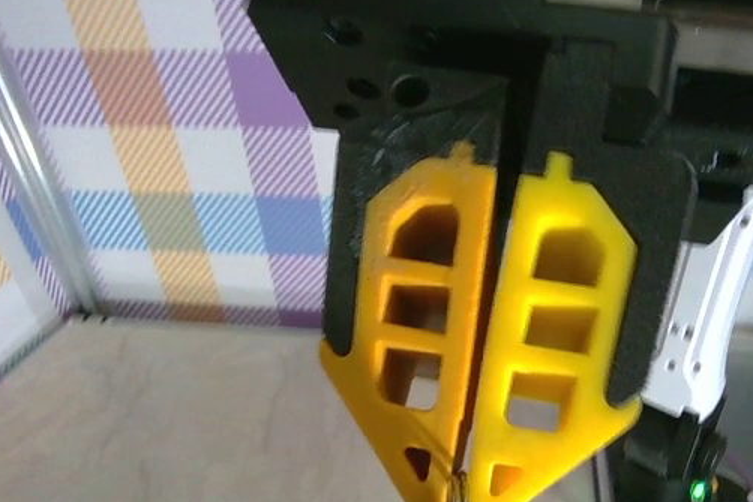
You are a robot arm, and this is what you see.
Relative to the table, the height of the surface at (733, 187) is 41.1 centimeters.
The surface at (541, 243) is 41.7 centimeters above the table.
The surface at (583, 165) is 42.8 centimeters above the table.
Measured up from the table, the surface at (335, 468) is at 0.0 centimeters.
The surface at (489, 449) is 38.9 centimeters above the table.
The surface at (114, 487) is 0.0 centimeters above the table.
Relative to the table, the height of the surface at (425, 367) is 39.6 centimeters.
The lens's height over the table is 45.9 centimeters.
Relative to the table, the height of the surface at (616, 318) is 40.8 centimeters.
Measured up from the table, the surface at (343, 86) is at 43.4 centimeters.
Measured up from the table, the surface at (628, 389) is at 39.9 centimeters.
